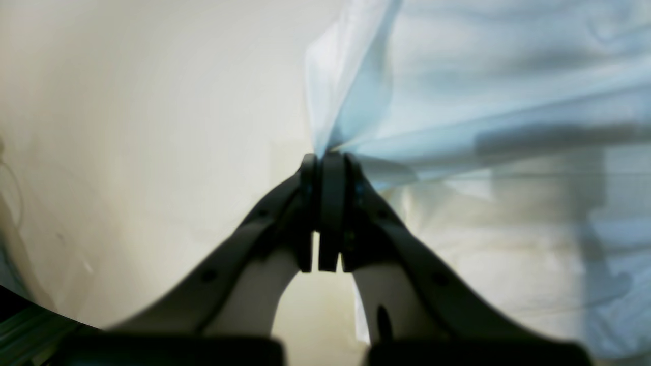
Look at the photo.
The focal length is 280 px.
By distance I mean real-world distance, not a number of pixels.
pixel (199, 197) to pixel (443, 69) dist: 8.1 inches
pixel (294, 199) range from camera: 3.7 inches
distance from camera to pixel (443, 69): 5.3 inches
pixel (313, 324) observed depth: 8.8 inches
